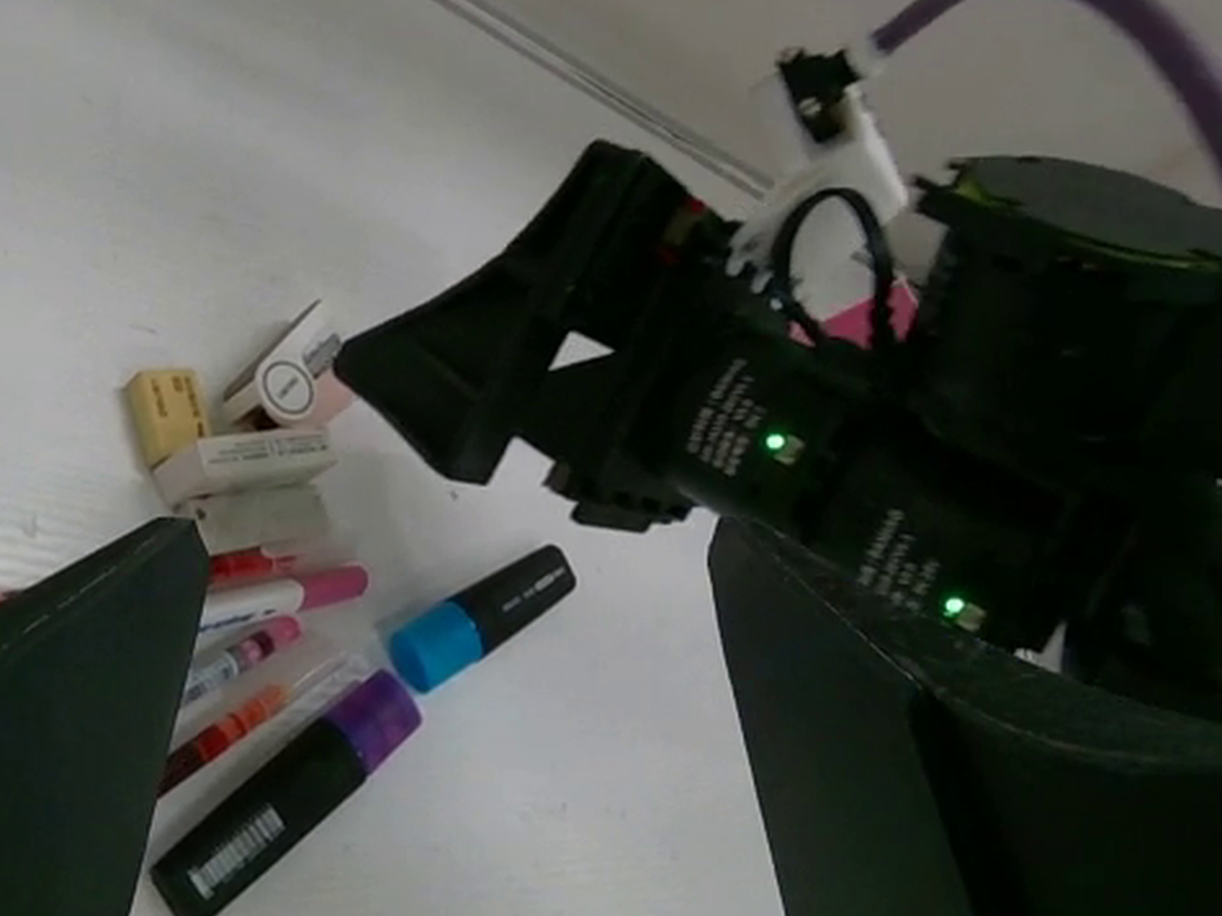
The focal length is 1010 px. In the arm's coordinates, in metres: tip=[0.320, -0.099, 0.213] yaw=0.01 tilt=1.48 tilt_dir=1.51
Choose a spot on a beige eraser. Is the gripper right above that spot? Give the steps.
Beige eraser: at (163, 397)
Where the gripper would land: (12, 779)
Error right in the image ≈ 0.015 m
Error up in the image ≈ 0.128 m
Image right, in the arm's axes = (cos(yaw), sin(yaw)) = (cos(0.01), sin(0.01)) = (1.000, 0.010)
Image up, in the arm's axes = (-sin(yaw), cos(yaw)) = (-0.010, 1.000)
Move = error right × image right + error up × image up = 0.015 × (1.000, 0.010) + 0.128 × (-0.010, 1.000) = (0.014, 0.128) m
Goal = tip + move = (0.320, -0.099) + (0.014, 0.128) = (0.334, 0.029) m
Distance to move = √(0.014² + 0.128²) = 0.129 m
Lined up (within 0.02 m)? 0.129 ≥ 0.02, so no
